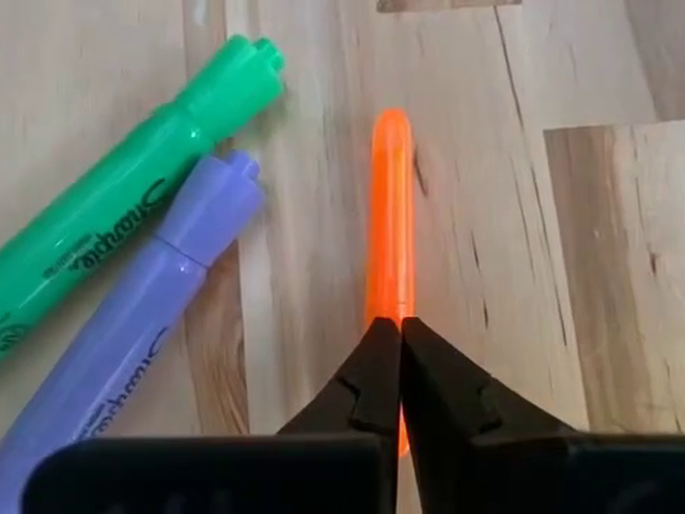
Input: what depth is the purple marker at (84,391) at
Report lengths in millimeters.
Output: About 85 millimeters
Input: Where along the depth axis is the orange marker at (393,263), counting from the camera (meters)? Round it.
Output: About 0.10 meters
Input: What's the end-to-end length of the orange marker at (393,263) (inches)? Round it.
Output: About 2 inches
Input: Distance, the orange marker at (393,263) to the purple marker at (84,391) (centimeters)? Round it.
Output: About 7 centimeters
